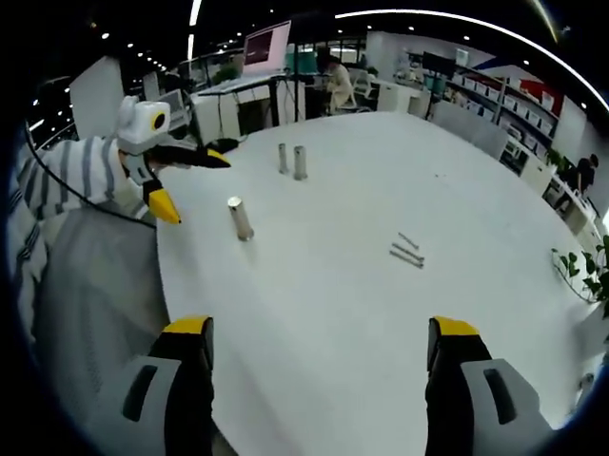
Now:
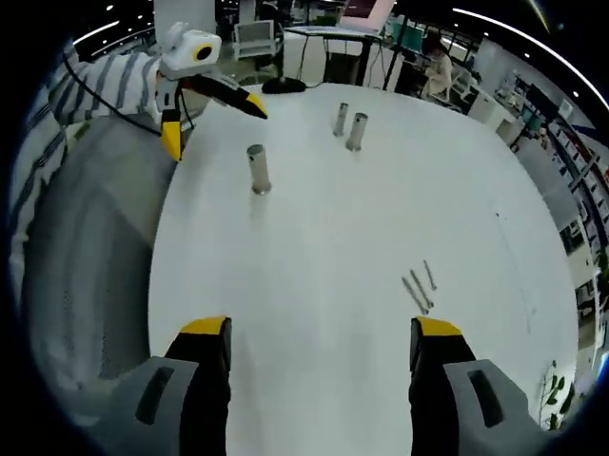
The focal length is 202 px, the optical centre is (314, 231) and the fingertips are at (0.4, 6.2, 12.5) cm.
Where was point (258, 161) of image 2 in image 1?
[239, 210]
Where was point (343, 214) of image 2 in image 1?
[320, 228]
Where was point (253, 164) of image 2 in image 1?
[235, 214]
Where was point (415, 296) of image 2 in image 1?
[404, 258]
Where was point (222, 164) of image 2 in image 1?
[201, 229]
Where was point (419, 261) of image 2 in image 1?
[396, 235]
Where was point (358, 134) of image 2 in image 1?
[301, 164]
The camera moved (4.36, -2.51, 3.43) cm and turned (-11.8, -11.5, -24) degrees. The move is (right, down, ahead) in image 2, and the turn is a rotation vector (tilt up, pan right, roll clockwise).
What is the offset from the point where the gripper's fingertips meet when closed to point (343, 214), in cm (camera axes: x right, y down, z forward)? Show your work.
Match in image 1: (320, 228)
Lens distortion: small
Corrected for the turn = (320, 228) rotated by (11.8, 11.5, 24) degrees = (371, 198)
Disparity in x = 371 - 343 = 28 px
Pixels from centre = 371 - 314 = 57 px
Depth = (focal length * move right - pixels from centre * move ahead) / disparity = (202 * 4.36 - 57 * 3.43) / 28 = (880.72 - 195.51) / 28 = 685.21 / 28 = 24.5 cm
Right of the camera = (x - centre x) * depth / focal length = (343 - 314) * 24.5 / 202 = 3.5 cm
Down from the camera = (y - centre y) * depth / focal length = (214 - 231) * 24.5 / 202 = -2.1 cm
Offset = (right, down, depth) - fingertips = (3.5, -2.1, 24.5) - (0.4, 6.2, 12.5) = (3.1, -8.3, 12.0) cm
Between the fingers? no
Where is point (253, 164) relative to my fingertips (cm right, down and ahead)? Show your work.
Match in image 1: (235, 214)
Lens distortion: small
Corrected for the turn = (235, 214) rotated by (11.8, 11.5, 24) degrees = (297, 151)
Disparity in x = 297 - 253 = 44 px
Pixels from centre = 297 - 314 = -17 px
Depth = (focal length * move right - pixels from centre * move ahead) / disparity = (202 * 4.36 - (-17) * 3.43) / 44 = (880.72 - (-58.31)) / 44 = 939.03 / 44 = 21.3 cm
Right of the camera: about -6.9 cm
Down from the camera: about -7.6 cm
Offset = (right, down, depth) - fingertips = (-6.9, -7.6, 21.3) - (0.4, 6.2, 12.5) = (-7.3, -13.8, 8.8) cm
Between the fingers? no
